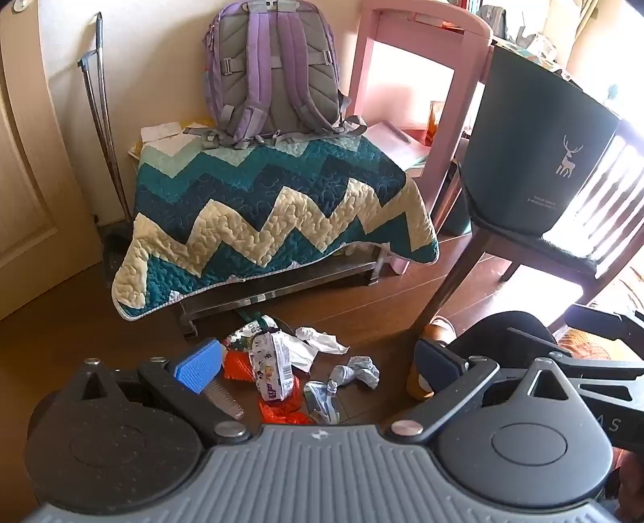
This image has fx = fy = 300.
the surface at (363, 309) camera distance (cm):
87.5
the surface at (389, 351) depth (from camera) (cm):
79.1
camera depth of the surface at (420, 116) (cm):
110.6
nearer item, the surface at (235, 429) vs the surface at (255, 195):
surface at (235, 429)
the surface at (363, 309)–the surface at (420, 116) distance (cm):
85.0
